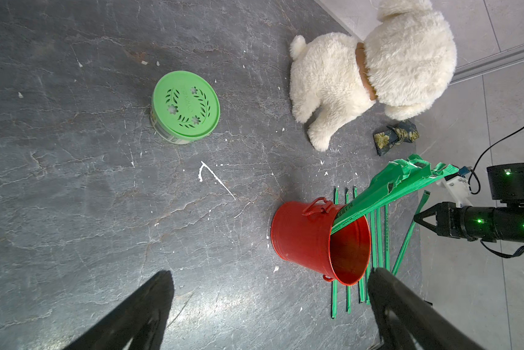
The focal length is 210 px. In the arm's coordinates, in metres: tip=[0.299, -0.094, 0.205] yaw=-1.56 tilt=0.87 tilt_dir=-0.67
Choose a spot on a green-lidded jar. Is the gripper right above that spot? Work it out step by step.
Green-lidded jar: at (185, 102)
Spot straight below the gripper: (176, 236)
Offset right in the picture ≈ -0.013 m (as if seen from straight overhead; perspective puts the point's pixel right of the landing spot)
Offset up in the picture ≈ 0.131 m
Picture right, in the arm's axes = (cos(yaw), sin(yaw)) = (cos(-1.56), sin(-1.56)) = (0.011, -1.000)
Picture up, in the arm's axes = (-sin(yaw), cos(yaw)) = (1.000, 0.011)
Move = offset right × picture right + offset up × picture up = -0.013 × (0.011, -1.000) + 0.131 × (1.000, 0.011) = (0.131, 0.014) m
New position = tip + move = (0.299, -0.094) + (0.131, 0.014) = (0.430, -0.080) m
Distance to move = √(0.131² + 0.014²) = 0.132 m
Lined up (within 0.02 m)? 0.132 ≥ 0.02, so no
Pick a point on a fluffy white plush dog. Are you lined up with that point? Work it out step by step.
Fluffy white plush dog: at (408, 50)
Spot straight below the gripper: (176, 236)
Offset right in the picture ≈ 0.215 m
Offset up in the picture ≈ 0.211 m
Picture right, in the arm's axes = (cos(yaw), sin(yaw)) = (cos(-1.56), sin(-1.56)) = (0.011, -1.000)
Picture up, in the arm's axes = (-sin(yaw), cos(yaw)) = (1.000, 0.011)
Move = offset right × picture right + offset up × picture up = 0.215 × (0.011, -1.000) + 0.211 × (1.000, 0.011) = (0.213, -0.213) m
New position = tip + move = (0.299, -0.094) + (0.213, -0.213) = (0.512, -0.307) m
Distance to move = √(0.213² + (-0.213)²) = 0.301 m
Lined up (within 0.02 m)? 0.301 ≥ 0.02, so no
